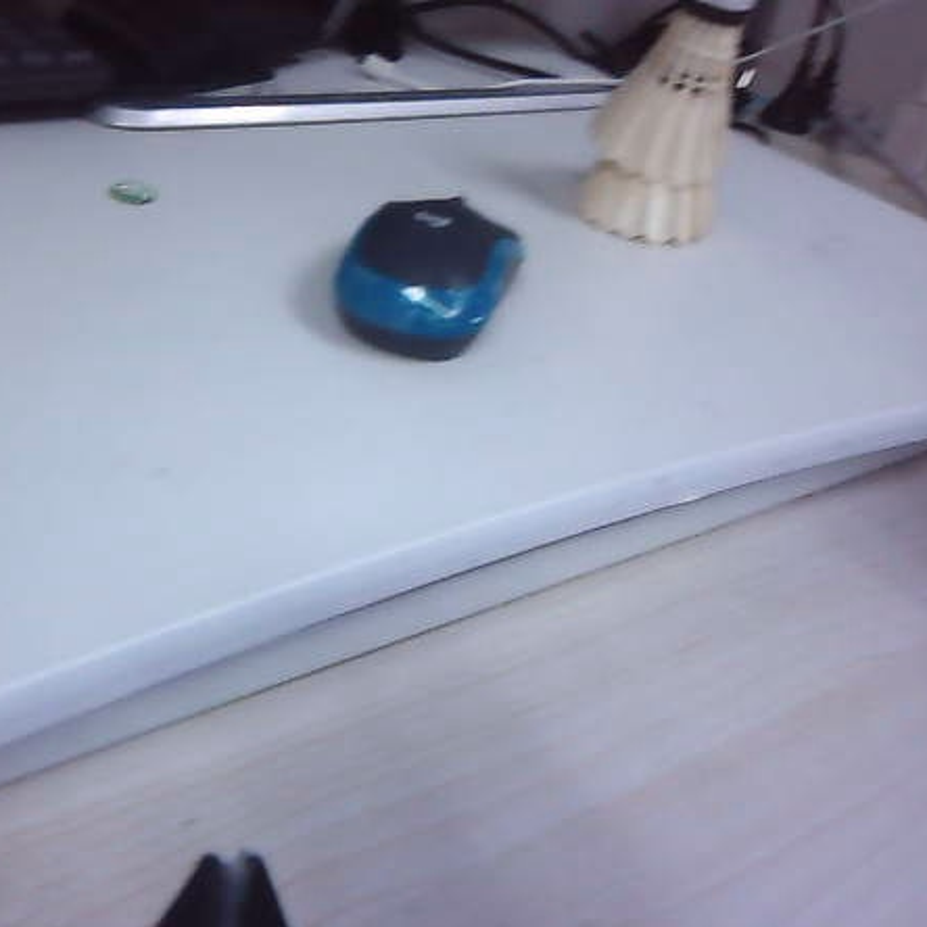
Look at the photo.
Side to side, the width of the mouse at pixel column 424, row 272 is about 5.2 cm.
